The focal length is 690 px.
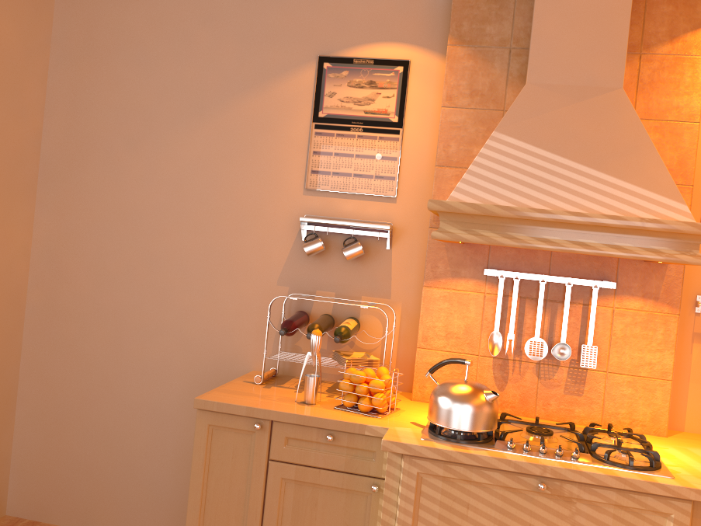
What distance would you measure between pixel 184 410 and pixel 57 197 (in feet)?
3.95

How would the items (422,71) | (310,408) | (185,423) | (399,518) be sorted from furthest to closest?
(185,423)
(422,71)
(310,408)
(399,518)

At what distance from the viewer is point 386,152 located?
9.91ft

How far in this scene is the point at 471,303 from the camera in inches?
110

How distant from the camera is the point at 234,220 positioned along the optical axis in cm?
318

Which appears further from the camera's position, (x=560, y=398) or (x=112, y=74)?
(x=112, y=74)

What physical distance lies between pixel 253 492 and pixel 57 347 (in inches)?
56.2

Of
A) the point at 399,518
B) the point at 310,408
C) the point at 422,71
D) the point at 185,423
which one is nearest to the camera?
the point at 399,518

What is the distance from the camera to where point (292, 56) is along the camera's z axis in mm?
3113

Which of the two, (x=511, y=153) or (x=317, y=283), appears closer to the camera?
(x=511, y=153)

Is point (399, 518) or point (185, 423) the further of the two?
point (185, 423)

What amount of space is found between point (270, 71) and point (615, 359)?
193 centimetres

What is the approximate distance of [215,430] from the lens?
2.58 m

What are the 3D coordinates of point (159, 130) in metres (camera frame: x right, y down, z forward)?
(-0.90, -0.63, 3.25)

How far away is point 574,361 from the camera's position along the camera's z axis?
2722mm

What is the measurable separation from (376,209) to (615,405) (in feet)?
4.16

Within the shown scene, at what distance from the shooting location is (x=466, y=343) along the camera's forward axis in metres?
2.81

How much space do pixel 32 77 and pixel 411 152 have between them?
72.3 inches

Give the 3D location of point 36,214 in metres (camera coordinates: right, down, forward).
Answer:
(-1.54, -0.24, 3.40)

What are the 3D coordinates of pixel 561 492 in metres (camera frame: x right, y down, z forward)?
(0.66, 0.72, 2.16)

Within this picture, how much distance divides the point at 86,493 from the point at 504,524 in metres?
2.12

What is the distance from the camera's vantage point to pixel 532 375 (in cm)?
276

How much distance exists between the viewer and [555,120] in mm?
2412
